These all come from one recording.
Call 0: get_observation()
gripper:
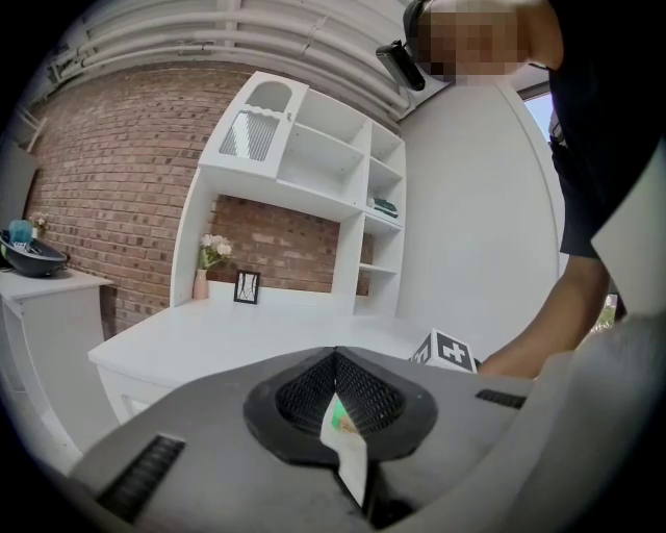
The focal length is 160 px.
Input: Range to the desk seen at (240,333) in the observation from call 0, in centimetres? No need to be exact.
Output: 37 cm
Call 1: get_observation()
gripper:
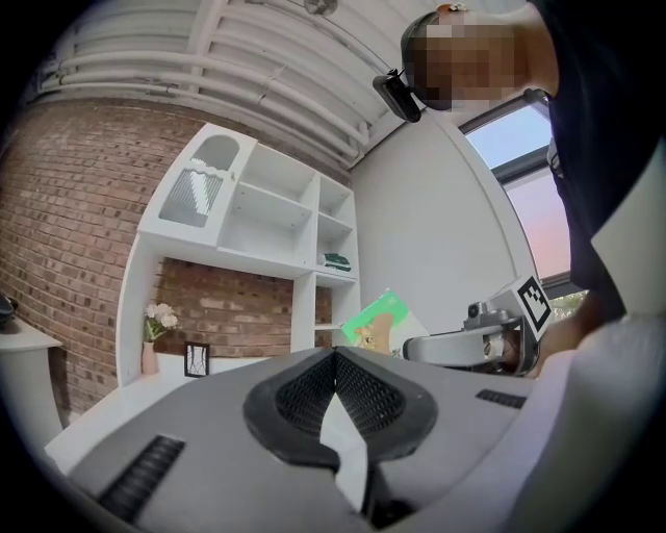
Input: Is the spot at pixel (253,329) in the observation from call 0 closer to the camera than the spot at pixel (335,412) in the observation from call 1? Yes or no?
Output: yes
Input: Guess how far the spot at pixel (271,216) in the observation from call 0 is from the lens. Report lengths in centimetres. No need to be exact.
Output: 84 cm
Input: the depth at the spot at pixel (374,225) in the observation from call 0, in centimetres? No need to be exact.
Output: 87 cm
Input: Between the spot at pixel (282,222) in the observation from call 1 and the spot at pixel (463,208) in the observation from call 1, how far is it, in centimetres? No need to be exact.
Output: 111 cm
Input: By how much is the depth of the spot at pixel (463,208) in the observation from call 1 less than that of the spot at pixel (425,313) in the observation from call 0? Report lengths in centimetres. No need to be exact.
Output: 21 cm
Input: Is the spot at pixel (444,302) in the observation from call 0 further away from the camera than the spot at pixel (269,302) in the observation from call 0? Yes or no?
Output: yes
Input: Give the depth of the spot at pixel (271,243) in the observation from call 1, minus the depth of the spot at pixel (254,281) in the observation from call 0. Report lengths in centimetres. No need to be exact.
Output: 18 cm
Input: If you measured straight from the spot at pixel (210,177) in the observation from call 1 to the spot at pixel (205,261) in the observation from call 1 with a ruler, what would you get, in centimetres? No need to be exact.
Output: 37 cm
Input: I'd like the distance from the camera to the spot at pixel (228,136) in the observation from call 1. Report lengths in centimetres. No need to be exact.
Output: 58 cm
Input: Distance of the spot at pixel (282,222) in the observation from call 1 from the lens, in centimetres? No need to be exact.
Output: 91 cm
